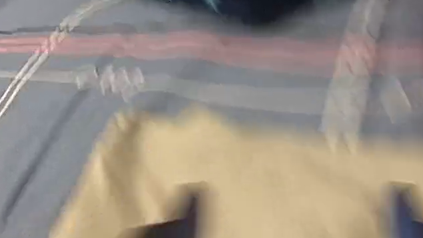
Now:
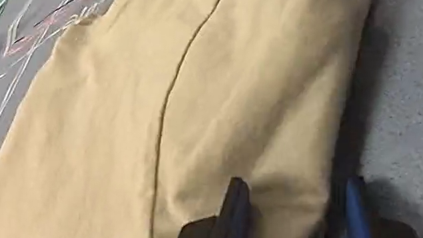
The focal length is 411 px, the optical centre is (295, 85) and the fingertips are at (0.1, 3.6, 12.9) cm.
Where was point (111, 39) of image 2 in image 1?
[184, 188]
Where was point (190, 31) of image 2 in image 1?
out of view
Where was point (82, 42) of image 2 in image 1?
[134, 161]
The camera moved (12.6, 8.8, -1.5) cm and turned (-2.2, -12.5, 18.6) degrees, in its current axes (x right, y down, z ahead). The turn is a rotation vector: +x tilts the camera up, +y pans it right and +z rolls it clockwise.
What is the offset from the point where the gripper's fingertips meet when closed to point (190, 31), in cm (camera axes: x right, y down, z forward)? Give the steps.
Same point in image 1: out of view, so can't triangulate
Depth by eye ~ 18.6 cm
Right of the camera ~ -4.9 cm
Down from the camera ~ -2.5 cm
From the fingertips = (right, down, depth) - fingertips = (-4.9, -2.5, 18.6) - (0.1, 3.6, 12.9) = (-5.0, -6.1, 5.7) cm
Is that point where the fingertips would close? no
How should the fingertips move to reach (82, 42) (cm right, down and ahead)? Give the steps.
Same point in image 1: (134, 161)
Lens distortion: too large to triangulate
Depth by eye ~ 26.6 cm
Right of the camera ~ -15.4 cm
Down from the camera ~ -3.1 cm
From the fingertips = (right, down, depth) - fingertips = (-15.4, -3.1, 26.6) - (0.1, 3.6, 12.9) = (-15.5, -6.7, 13.7) cm
Is that point where the fingertips would close? no
